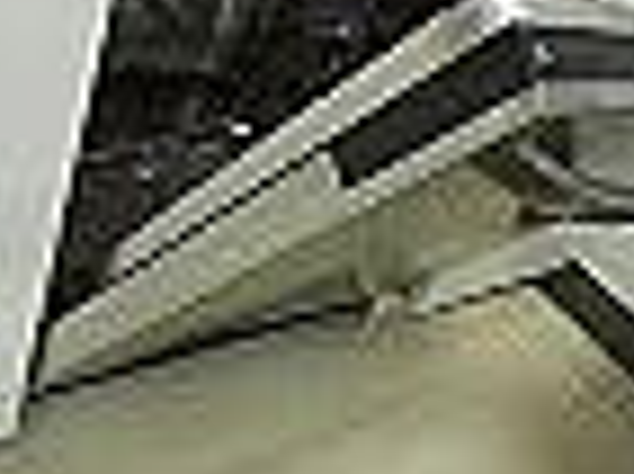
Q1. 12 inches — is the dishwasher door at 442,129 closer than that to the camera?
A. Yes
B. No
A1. B.

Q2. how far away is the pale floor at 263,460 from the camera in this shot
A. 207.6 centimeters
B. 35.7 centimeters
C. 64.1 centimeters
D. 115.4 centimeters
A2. D.

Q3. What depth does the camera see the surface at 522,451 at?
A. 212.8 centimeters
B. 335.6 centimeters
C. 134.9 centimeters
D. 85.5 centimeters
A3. C.

